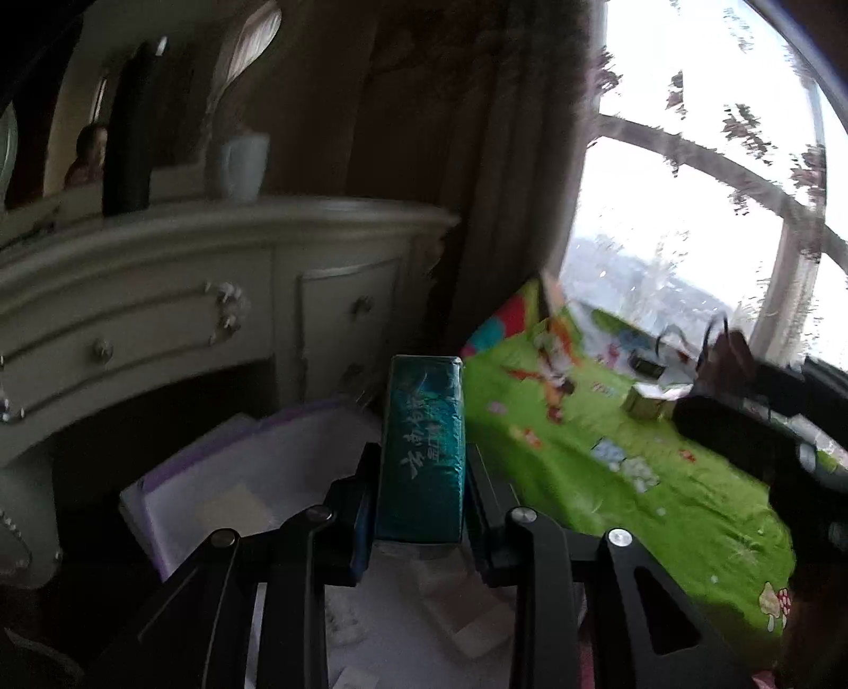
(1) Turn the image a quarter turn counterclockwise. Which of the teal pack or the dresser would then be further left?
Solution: the dresser
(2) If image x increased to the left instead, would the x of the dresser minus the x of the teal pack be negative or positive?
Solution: positive
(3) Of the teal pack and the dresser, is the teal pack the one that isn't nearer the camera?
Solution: no
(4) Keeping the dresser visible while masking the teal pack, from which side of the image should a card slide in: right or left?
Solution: right
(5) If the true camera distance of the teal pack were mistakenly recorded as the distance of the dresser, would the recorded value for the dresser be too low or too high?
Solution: too low
